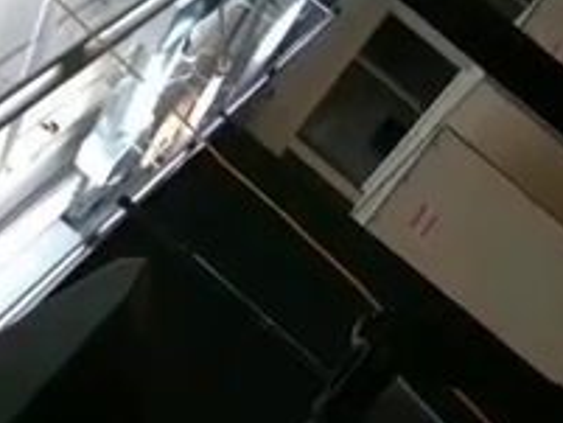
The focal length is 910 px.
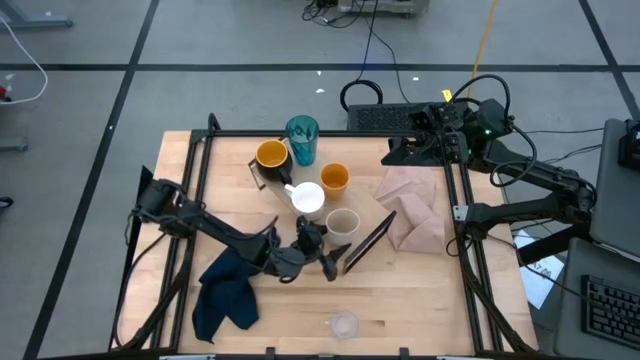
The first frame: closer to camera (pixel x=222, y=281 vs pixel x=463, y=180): Pixel x=222, y=281.
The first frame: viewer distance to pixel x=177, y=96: 4.91 m.
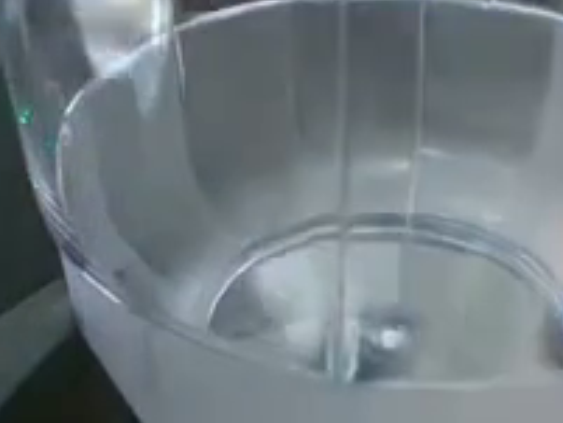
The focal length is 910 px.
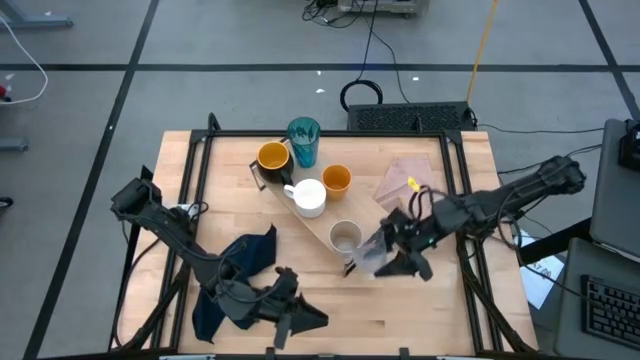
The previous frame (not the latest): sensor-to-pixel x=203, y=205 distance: 0.08 m.
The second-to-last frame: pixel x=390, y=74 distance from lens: 0.07 m.
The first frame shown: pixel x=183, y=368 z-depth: 2.59 m.
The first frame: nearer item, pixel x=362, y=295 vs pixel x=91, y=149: Pixel x=362, y=295.
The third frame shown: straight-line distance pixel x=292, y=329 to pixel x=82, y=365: 0.02 m.
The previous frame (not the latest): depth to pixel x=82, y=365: 0.09 m.
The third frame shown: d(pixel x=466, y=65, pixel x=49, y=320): 0.05 m.
